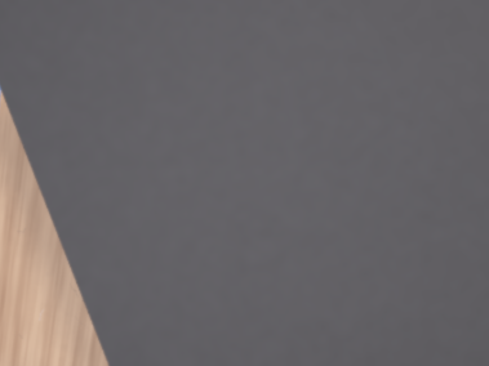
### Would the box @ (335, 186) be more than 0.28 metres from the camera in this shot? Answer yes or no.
No

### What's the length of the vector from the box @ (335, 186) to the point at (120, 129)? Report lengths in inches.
3 inches

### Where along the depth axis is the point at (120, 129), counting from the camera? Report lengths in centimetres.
15 centimetres

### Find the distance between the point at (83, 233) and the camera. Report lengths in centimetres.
16 centimetres

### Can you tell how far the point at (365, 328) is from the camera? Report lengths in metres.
0.14 metres

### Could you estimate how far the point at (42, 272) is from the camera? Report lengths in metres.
0.26 metres

